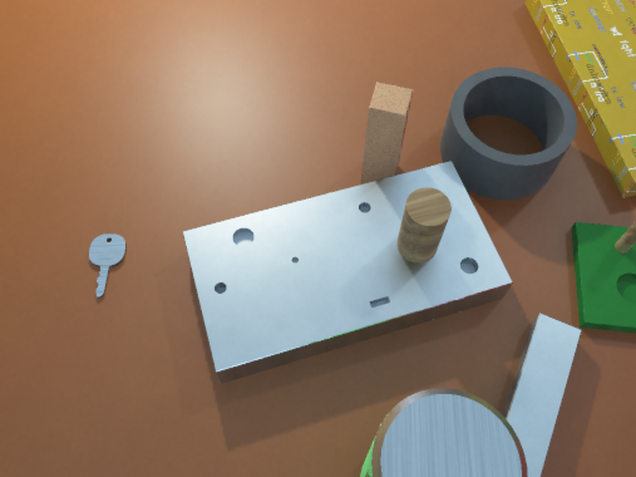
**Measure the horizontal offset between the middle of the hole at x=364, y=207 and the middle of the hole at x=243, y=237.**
~9 centimeters

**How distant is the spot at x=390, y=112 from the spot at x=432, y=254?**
~10 centimeters

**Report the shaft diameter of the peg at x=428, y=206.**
~3 centimeters

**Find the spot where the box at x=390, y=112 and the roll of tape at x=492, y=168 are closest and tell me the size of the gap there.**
~4 centimeters

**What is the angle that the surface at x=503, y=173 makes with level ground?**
~90°

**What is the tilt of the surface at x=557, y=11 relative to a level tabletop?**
~0°

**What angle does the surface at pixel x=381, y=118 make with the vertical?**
~1°

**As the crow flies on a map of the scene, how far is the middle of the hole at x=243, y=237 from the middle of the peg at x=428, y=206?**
~12 centimeters

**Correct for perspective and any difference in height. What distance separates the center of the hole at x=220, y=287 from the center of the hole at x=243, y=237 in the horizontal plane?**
~4 centimeters

